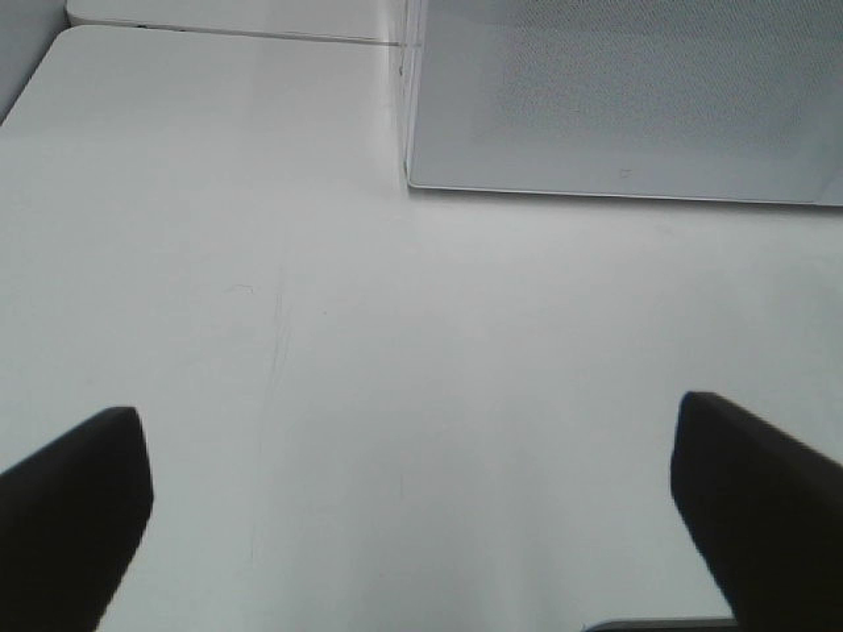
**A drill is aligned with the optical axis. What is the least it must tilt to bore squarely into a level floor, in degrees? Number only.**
38

